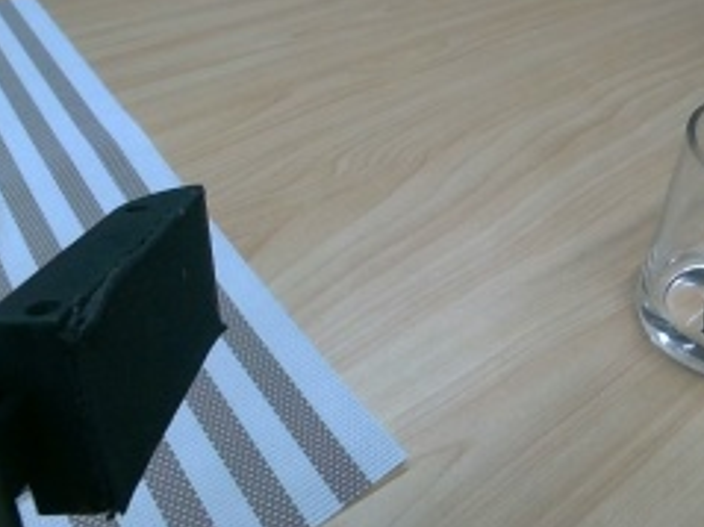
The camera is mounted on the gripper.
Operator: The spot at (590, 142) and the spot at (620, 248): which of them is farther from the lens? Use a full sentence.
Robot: Measured from the camera, the farther of the spot at (590, 142) and the spot at (620, 248) is the spot at (590, 142).
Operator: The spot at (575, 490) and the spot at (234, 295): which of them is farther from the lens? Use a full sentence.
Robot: Measured from the camera, the farther of the spot at (575, 490) and the spot at (234, 295) is the spot at (234, 295).
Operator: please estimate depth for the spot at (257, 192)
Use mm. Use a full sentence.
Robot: From the lens, the spot at (257, 192) is about 316 mm away.
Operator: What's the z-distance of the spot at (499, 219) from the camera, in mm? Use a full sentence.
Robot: The range from the camera to the spot at (499, 219) is 296 mm.
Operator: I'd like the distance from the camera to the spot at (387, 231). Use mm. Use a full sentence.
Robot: The camera sees the spot at (387, 231) at a depth of 293 mm.
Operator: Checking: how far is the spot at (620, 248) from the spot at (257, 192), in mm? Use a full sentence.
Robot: The distance from the spot at (620, 248) to the spot at (257, 192) is 173 mm.
